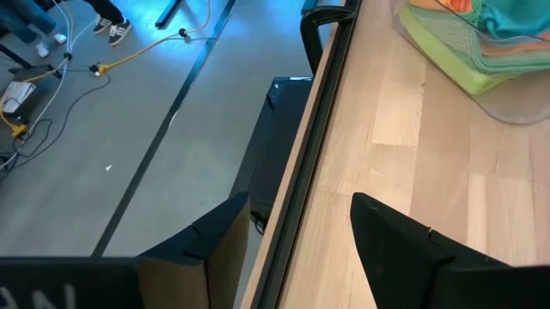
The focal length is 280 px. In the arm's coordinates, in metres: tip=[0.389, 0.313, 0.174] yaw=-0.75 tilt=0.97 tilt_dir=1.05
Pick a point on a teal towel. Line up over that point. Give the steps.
Teal towel: pixel (516, 21)
Going straight down, the gripper lands at: (353, 280)
Offset right in the image ≈ 0.203 m
Offset up in the image ≈ 0.226 m
Image right, in the arm's axes = (cos(yaw), sin(yaw)) = (cos(-0.75), sin(-0.75)) = (0.732, -0.682)
Image up, in the arm's axes = (-sin(yaw), cos(yaw)) = (0.682, 0.732)
Move = offset right × image right + offset up × image up = 0.203 × (0.732, -0.682) + 0.226 × (0.682, 0.732) = (0.303, 0.027) m
New position = tip + move = (0.389, 0.313) + (0.303, 0.027) = (0.692, 0.340) m
Length of the move = √(0.303² + 0.027²) = 0.304 m
Already lined up (within 0.02 m)? 0.304 ≥ 0.02, so no
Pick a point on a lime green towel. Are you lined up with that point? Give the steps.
Lime green towel: pixel (447, 60)
Going straight down, the gripper lands at: (353, 280)
Offset right in the image ≈ 0.140 m
Offset up in the image ≈ 0.218 m
Image right, in the arm's axes = (cos(yaw), sin(yaw)) = (cos(-0.75), sin(-0.75)) = (0.732, -0.682)
Image up, in the arm's axes = (-sin(yaw), cos(yaw)) = (0.682, 0.732)
Move = offset right × image right + offset up × image up = 0.140 × (0.732, -0.682) + 0.218 × (0.682, 0.732) = (0.251, 0.064) m
New position = tip + move = (0.389, 0.313) + (0.251, 0.064) = (0.640, 0.377) m
Length of the move = √(0.251² + 0.064²) = 0.259 m
Lined up (within 0.02 m)? 0.259 ≥ 0.02, so no
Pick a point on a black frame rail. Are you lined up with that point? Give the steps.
Black frame rail: pixel (318, 146)
Going straight down, the gripper lands at: (353, 280)
Offset right in the image ≈ -0.016 m
Offset up in the image ≈ 0.141 m
Image right, in the arm's axes = (cos(yaw), sin(yaw)) = (cos(-0.75), sin(-0.75)) = (0.732, -0.682)
Image up, in the arm's axes = (-sin(yaw), cos(yaw)) = (0.682, 0.732)
Move = offset right × image right + offset up × image up = -0.016 × (0.732, -0.682) + 0.141 × (0.682, 0.732) = (0.084, 0.114) m
New position = tip + move = (0.389, 0.313) + (0.084, 0.114) = (0.473, 0.427) m
Length of the move = √(0.084² + 0.114²) = 0.142 m
Lined up (within 0.02 m)? 0.142 ≥ 0.02, so no
